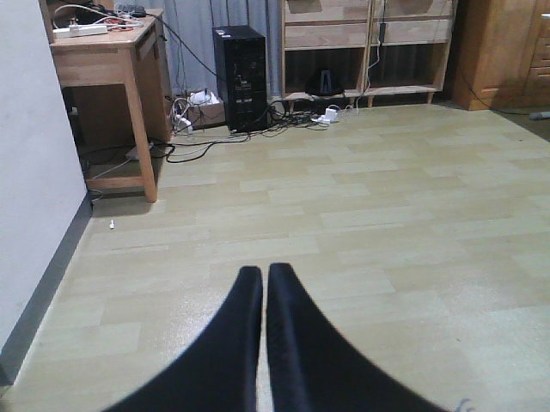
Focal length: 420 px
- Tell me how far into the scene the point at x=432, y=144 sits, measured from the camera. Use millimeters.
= 2501
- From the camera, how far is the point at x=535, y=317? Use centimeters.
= 130.7
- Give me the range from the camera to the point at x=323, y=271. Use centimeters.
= 138.2
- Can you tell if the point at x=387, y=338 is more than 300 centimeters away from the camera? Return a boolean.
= false
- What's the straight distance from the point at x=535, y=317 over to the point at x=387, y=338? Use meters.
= 0.527
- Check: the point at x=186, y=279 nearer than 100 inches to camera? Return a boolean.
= true
